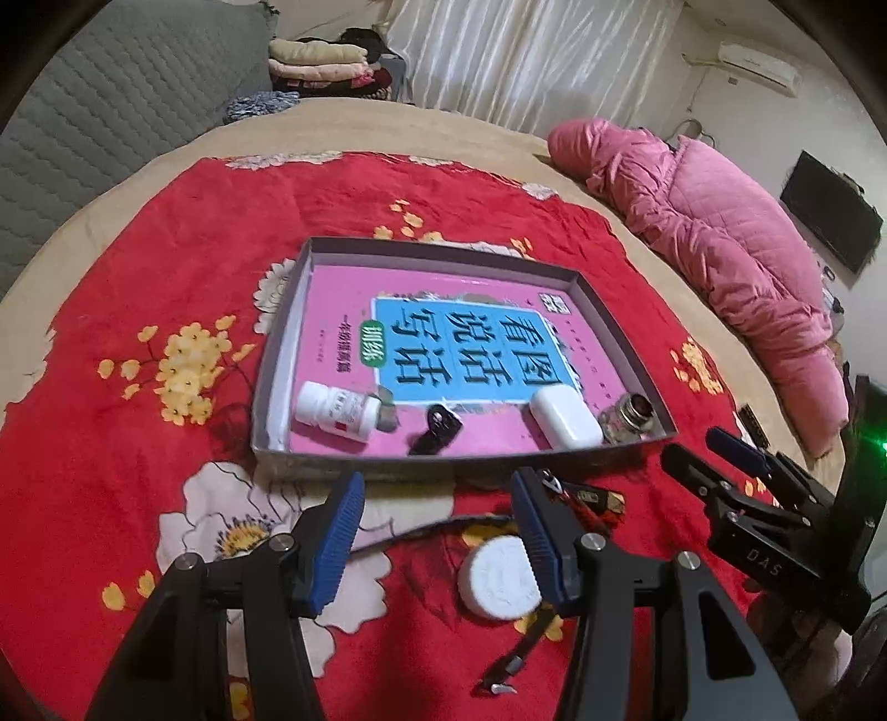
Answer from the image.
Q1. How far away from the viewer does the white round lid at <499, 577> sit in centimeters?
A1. 16.1 cm, roughly.

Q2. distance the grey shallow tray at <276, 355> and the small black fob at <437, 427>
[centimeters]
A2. Looks like 11.6 cm.

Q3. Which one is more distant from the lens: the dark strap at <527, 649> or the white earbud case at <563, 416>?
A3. The white earbud case.

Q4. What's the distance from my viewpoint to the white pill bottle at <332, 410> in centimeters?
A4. That's 18.2 cm.

